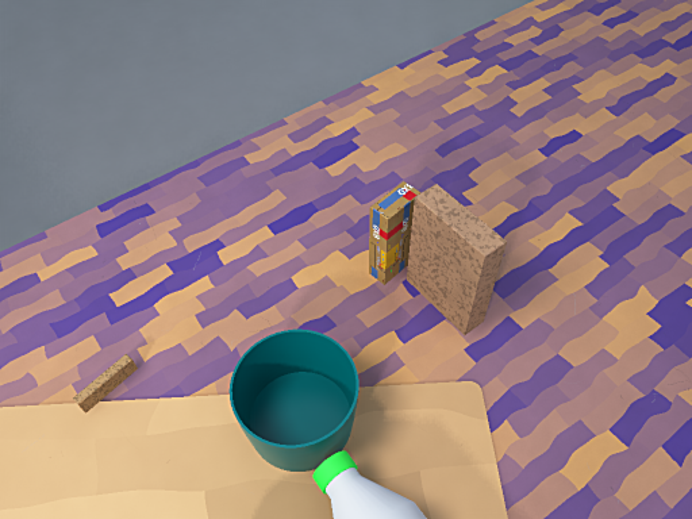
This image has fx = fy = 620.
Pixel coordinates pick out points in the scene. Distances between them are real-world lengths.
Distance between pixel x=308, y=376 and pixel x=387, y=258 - 124 mm
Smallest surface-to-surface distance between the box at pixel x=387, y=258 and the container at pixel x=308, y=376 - 105 mm
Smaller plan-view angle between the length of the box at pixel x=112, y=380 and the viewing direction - 42°
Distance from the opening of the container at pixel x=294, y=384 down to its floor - 57 mm
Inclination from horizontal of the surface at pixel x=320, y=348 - 86°
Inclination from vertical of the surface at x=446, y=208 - 90°
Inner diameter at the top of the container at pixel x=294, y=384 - 90 mm
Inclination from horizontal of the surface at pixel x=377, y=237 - 90°
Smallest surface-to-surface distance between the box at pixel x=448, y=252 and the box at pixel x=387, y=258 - 10 mm
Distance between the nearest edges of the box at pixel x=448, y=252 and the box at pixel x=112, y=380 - 252 mm
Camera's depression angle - 52°
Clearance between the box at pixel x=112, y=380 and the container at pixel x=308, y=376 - 105 mm
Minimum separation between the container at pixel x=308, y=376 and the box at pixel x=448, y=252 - 112 mm
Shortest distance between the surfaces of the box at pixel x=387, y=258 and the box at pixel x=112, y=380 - 223 mm
